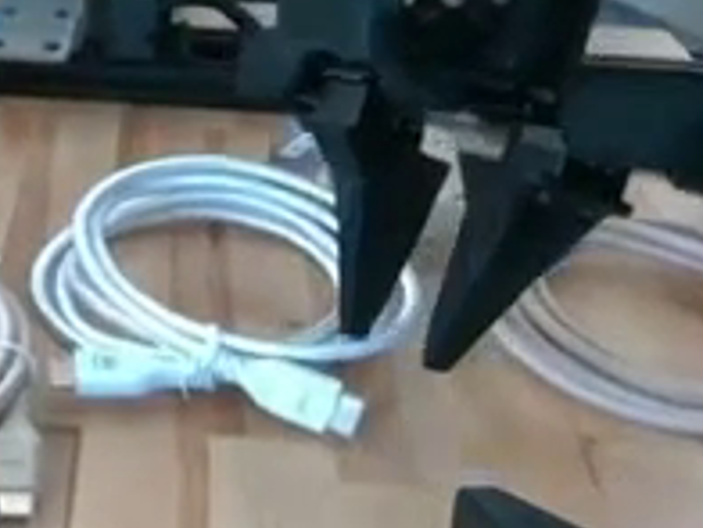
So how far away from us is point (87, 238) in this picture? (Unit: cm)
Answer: Looks like 46.6 cm.
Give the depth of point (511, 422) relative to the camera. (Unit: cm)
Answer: Looks like 44.0 cm.
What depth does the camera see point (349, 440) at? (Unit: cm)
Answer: Approximately 41.5 cm.
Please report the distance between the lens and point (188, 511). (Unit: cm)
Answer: Roughly 36.7 cm.
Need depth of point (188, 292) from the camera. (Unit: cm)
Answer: About 48.2 cm from the camera.
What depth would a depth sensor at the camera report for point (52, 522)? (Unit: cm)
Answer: Roughly 35.2 cm.
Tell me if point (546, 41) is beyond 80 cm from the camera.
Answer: nope
